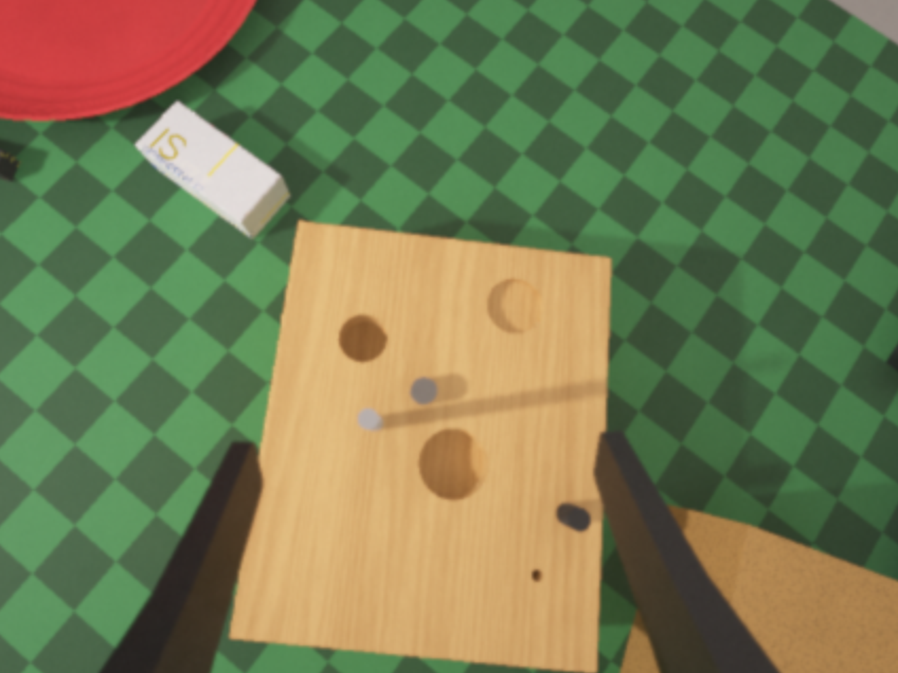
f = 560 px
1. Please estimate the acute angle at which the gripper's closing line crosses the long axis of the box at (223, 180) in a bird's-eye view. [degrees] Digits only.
38
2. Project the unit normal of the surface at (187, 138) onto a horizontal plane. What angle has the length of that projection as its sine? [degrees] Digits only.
0
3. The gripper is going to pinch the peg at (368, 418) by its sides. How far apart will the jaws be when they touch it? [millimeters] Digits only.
6
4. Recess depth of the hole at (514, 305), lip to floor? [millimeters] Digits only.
5
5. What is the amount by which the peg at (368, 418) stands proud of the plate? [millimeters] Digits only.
63
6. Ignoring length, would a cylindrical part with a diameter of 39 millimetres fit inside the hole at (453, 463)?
no
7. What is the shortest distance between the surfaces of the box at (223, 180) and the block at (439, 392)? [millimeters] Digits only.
32
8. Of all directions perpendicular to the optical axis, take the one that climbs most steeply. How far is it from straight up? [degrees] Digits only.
79
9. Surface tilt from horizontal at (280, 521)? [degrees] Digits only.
0
